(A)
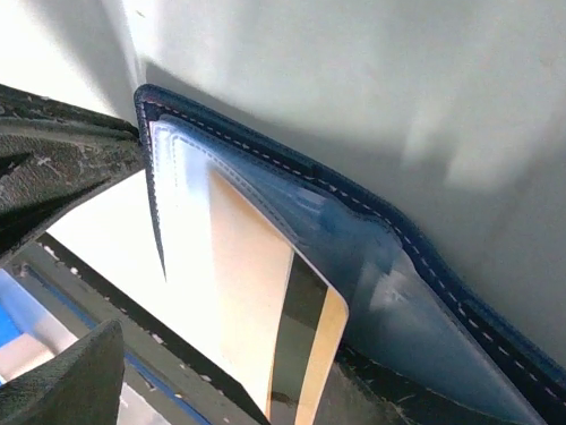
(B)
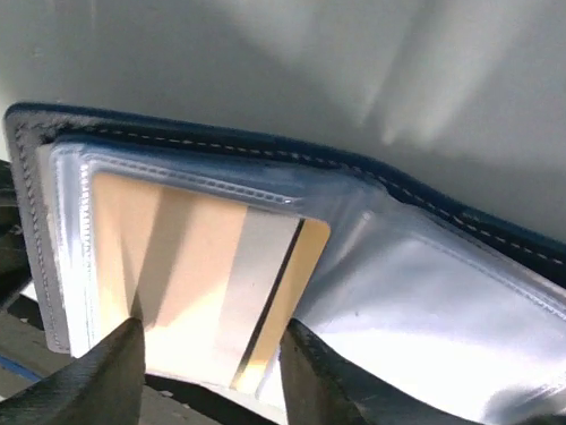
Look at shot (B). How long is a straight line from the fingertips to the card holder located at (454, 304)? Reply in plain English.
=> The card holder located at (454, 304) is 68 mm away.
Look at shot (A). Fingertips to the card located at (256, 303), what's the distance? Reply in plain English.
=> It's 23 mm.
